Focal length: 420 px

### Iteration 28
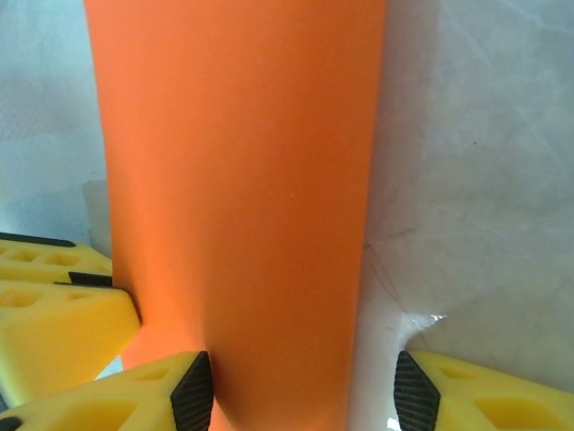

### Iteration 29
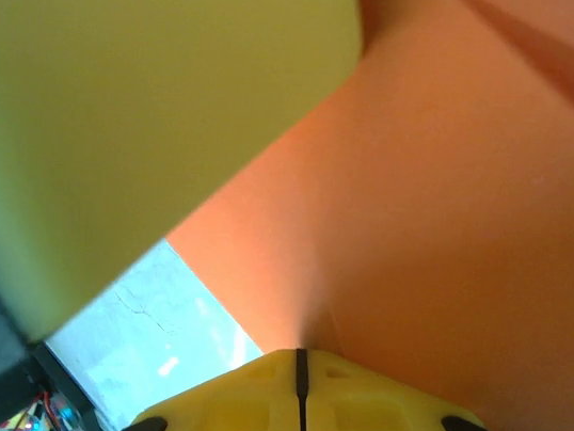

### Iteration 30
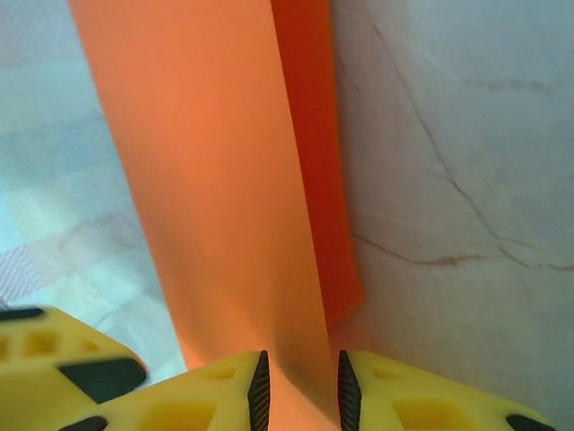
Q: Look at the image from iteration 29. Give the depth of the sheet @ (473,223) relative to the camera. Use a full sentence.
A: Relative to the camera, the sheet @ (473,223) sits at a depth of 55 mm.
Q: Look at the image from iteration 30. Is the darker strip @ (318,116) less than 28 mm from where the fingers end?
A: No
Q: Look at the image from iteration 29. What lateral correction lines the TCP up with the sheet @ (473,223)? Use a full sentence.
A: I need to move sideways to line up with the sheet @ (473,223), and the move is 22 mm right.
